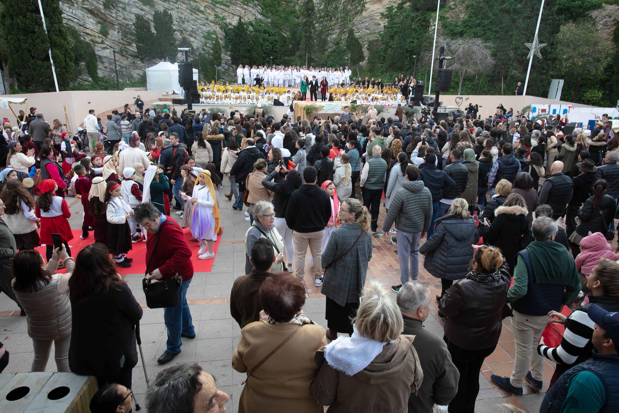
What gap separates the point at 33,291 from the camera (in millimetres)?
3168

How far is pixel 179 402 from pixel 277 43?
4307 cm

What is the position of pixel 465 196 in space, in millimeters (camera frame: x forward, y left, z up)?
(7707, -3129, 192)

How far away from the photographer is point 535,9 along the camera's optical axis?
93.4 feet

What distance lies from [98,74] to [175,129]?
3253 cm

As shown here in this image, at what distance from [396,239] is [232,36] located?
3822 cm

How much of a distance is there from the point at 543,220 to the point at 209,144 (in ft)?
23.4

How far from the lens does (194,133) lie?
11.0 metres

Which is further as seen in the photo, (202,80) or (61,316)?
(202,80)

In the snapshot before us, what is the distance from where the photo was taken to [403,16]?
37.5 m

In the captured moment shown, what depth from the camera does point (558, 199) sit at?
629 centimetres

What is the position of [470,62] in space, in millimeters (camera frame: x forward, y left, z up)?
(31125, -13011, 11624)

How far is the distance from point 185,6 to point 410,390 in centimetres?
4847

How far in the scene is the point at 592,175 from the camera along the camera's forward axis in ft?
21.6

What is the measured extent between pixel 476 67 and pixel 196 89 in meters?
22.8

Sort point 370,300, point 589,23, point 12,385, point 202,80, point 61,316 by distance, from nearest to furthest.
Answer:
point 370,300 < point 12,385 < point 61,316 < point 589,23 < point 202,80

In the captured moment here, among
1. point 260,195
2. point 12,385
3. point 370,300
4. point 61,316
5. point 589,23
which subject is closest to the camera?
point 370,300

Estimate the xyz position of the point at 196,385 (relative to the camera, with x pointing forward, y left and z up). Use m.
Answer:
(1.95, 0.57, -0.90)

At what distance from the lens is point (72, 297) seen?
9.14 feet

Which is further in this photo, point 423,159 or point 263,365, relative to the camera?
point 423,159

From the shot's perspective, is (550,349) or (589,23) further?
(589,23)

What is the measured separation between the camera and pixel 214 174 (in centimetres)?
691

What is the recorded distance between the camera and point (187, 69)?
17.1 meters
